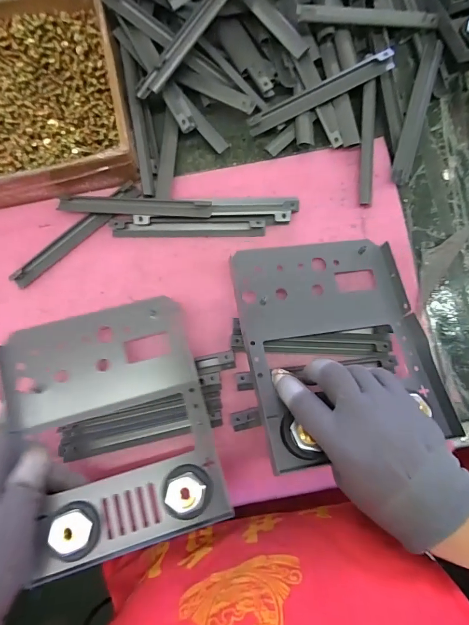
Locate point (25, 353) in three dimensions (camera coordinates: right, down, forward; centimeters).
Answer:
(-17.4, 3.4, 30.7)

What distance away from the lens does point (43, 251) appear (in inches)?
13.96

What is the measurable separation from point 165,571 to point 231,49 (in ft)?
1.547

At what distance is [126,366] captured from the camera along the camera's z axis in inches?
12.79

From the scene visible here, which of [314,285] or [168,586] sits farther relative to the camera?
[314,285]

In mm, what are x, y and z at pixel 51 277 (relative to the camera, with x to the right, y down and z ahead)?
(-176, -34, 356)

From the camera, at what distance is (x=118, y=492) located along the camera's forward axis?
0.957 feet

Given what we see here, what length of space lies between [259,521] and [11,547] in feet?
0.574

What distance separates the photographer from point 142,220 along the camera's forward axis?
351mm

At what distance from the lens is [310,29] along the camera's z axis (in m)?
0.365

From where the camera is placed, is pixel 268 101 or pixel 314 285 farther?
pixel 268 101

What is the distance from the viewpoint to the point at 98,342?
32.1 cm

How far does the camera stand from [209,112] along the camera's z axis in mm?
376

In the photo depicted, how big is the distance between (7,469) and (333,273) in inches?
12.07

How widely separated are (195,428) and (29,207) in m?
0.266

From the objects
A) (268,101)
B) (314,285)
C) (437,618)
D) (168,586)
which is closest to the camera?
(437,618)

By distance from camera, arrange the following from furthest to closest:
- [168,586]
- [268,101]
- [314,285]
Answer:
[268,101] → [314,285] → [168,586]

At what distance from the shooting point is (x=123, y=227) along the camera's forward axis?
354 mm

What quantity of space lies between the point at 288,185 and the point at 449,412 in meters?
0.247

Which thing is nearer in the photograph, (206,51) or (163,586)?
(163,586)

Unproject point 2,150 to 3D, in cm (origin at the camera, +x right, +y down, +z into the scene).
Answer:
(-21.3, -14.9, 33.8)

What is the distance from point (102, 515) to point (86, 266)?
217mm

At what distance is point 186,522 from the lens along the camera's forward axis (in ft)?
0.926
